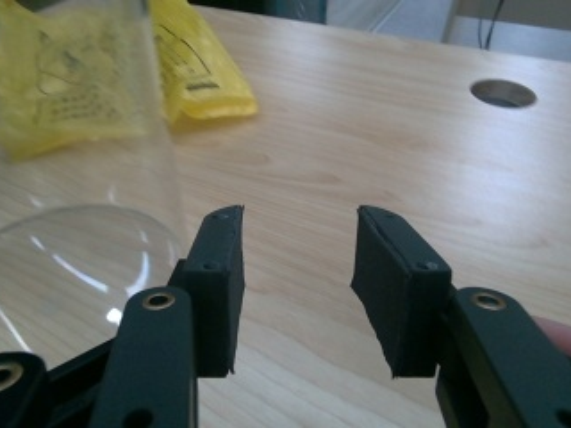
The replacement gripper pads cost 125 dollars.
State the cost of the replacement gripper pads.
125 dollars
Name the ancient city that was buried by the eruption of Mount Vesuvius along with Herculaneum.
Pompeii was buried along with Herculaneum when Mount Vesuvius erupted in 79 AD.
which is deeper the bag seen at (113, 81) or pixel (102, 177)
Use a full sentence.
Comparing the bag seen at (113, 81) with pixel (102, 177), the object at greater depth is the bag seen at (113, 81).
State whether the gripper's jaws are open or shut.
The gripper's jaws are open.
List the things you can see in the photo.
I can see a yellow plastic package, a clear plastic or glass container, a black gripper and a wooden table with a round hole in it.
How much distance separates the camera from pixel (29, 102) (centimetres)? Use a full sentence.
The camera sees pixel (29, 102) at a depth of 32.4 cm.
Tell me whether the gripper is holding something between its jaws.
No, there is nothing between the gripper's jaws.
